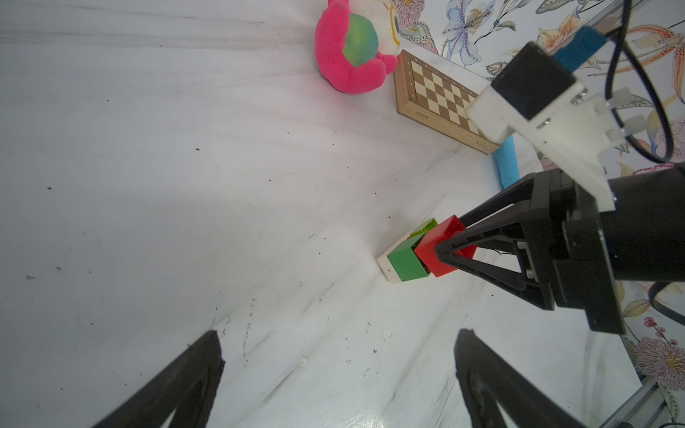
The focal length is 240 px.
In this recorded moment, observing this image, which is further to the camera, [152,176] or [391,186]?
[391,186]

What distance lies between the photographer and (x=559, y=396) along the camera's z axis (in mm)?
345

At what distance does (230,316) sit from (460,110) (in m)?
0.478

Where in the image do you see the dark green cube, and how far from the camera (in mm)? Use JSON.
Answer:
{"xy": [406, 261], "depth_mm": 247}

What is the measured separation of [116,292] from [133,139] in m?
0.121

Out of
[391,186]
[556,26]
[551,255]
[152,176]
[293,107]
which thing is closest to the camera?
[551,255]

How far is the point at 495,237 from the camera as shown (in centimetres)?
15.6

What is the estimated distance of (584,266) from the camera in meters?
0.120

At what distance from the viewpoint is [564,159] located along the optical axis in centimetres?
12.8

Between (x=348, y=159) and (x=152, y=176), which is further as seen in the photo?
(x=348, y=159)

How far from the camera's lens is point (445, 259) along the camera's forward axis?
197 mm

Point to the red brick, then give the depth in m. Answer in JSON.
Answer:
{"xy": [437, 245], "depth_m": 0.200}

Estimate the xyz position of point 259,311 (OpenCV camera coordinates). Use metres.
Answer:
(-0.069, 0.084, 0.209)

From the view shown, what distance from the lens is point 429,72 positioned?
0.443 m

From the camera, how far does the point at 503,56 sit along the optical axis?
65.2 cm

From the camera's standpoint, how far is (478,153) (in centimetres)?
48.9

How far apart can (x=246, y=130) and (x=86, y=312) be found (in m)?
0.192

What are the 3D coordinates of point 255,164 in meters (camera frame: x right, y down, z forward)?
(-0.089, -0.044, 0.254)
